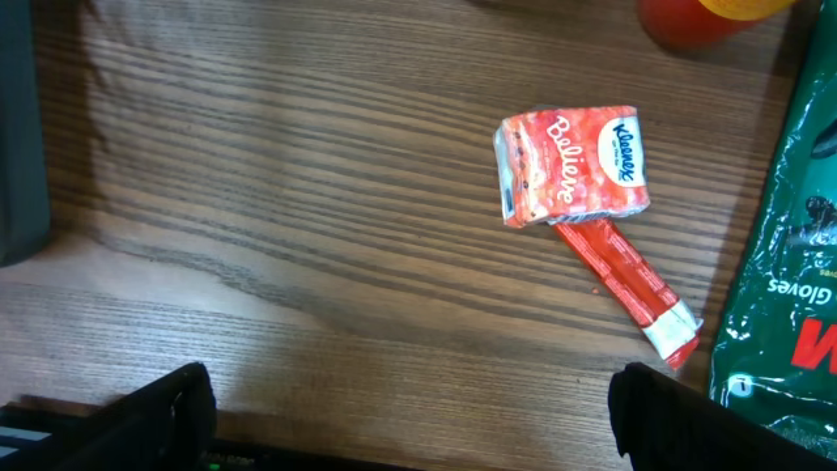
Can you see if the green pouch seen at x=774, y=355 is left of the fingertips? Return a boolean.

false

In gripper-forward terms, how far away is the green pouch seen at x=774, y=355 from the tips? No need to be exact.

around 120 mm

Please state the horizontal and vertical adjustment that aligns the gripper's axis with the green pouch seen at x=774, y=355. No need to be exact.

right by 208 mm, down by 98 mm

